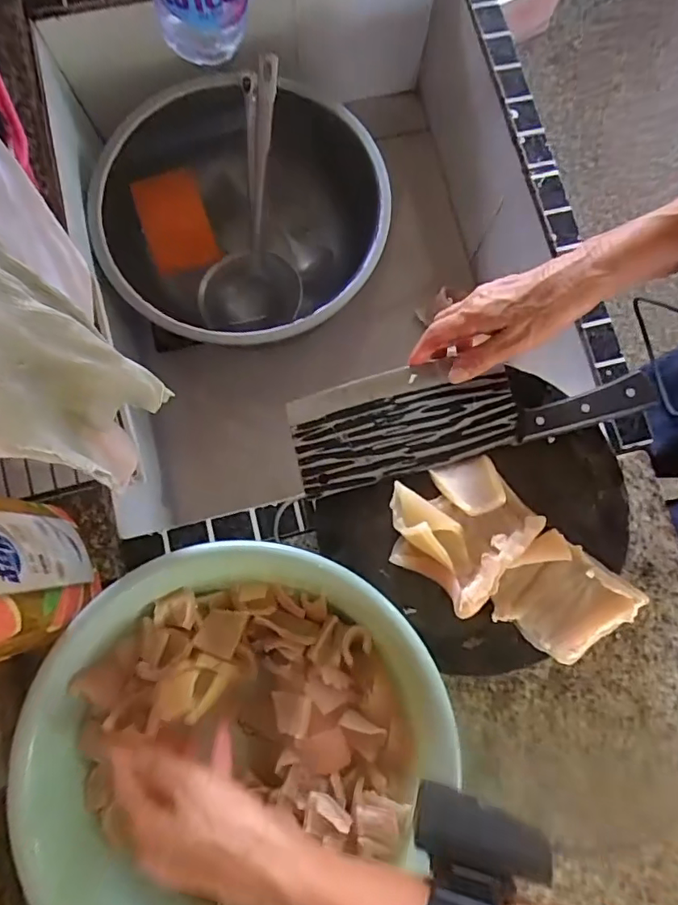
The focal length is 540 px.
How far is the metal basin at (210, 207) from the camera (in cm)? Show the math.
Opposite edges: (86, 207), (391, 207)
Physical span ≈ 35.9 cm
Span in pixels = 391 − 86 = 305 px
Distance from the camera = focal length × physical span / span in pixels = 540 × 35.9 / 305 = 63.6 cm
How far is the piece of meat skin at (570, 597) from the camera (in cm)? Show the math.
Opposite edges: (528, 547), (633, 621)
Physical span ≈ 10.2 cm
Span in pixels = √((633 − 528)² + (621 − 547)²) = 128 px
Distance from the camera = focal length × physical span / span in pixels = 540 × 10.2 / 128 = 43.0 cm
